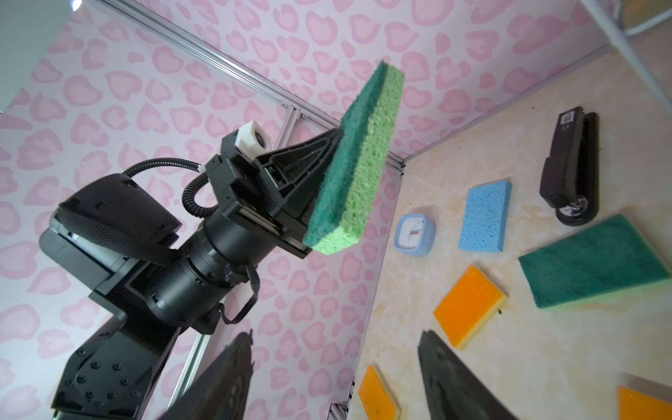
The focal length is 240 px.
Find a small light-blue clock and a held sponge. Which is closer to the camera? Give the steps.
Small light-blue clock: at (414, 235), depth: about 54.7 cm
Held sponge: at (358, 160), depth: about 13.4 cm
Depths: 13.4 < 54.7
Answer: held sponge
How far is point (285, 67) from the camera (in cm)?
63.0
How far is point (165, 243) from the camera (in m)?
0.193
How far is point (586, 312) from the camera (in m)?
0.273
